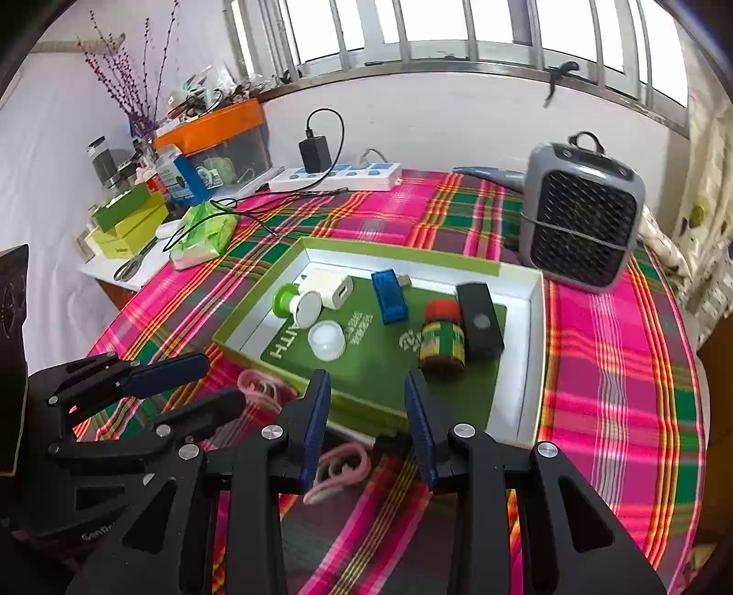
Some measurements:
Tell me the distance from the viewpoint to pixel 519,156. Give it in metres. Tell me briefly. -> The range from the camera to pixel 519,156 is 0.461m.
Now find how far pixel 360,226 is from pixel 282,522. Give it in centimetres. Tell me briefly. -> Taking depth into account, pixel 282,522 and pixel 360,226 are 32.0cm apart.
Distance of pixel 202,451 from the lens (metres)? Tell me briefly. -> The range from the camera to pixel 202,451 is 0.064m.
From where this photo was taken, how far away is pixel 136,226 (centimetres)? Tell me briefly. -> Pixel 136,226 is at a depth of 45.3cm.
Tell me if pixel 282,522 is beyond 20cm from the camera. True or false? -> false
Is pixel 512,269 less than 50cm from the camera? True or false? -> true
